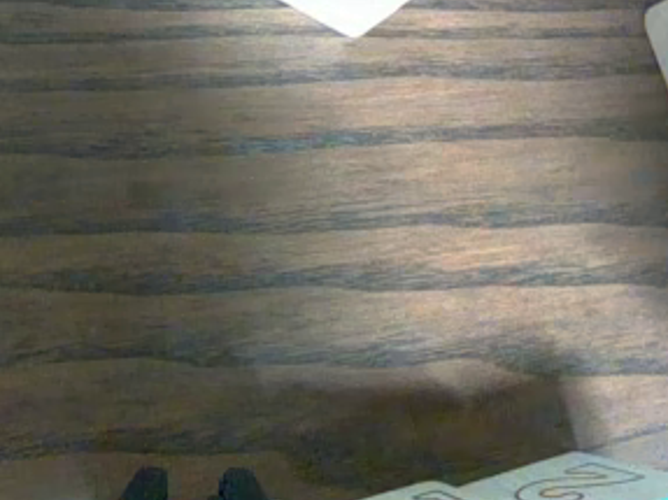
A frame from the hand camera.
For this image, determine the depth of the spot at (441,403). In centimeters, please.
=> 14 centimetres
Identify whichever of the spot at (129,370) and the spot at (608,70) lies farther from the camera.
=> the spot at (608,70)
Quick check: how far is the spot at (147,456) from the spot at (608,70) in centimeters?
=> 12 centimetres
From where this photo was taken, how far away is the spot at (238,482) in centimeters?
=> 9 centimetres
